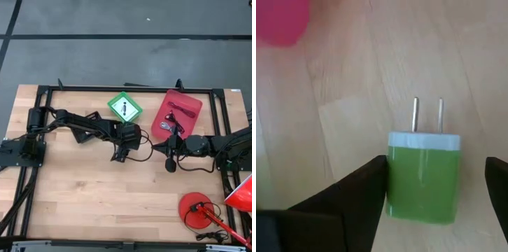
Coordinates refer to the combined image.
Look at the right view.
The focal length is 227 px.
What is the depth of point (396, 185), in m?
0.098
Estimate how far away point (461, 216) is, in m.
0.118
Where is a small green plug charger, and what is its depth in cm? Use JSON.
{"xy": [423, 183], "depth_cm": 9.7}
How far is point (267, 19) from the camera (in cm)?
11.9
